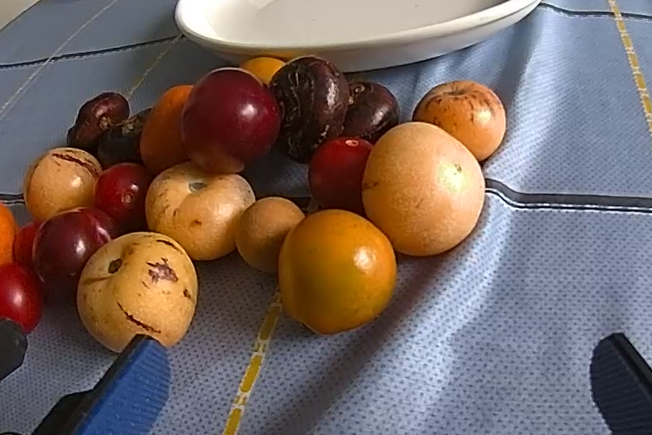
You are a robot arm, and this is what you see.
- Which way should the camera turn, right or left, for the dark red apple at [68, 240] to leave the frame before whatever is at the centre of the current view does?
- Right
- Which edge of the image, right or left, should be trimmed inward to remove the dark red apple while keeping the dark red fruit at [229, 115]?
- Left
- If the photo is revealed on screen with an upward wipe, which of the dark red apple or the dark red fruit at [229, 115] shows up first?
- The dark red apple
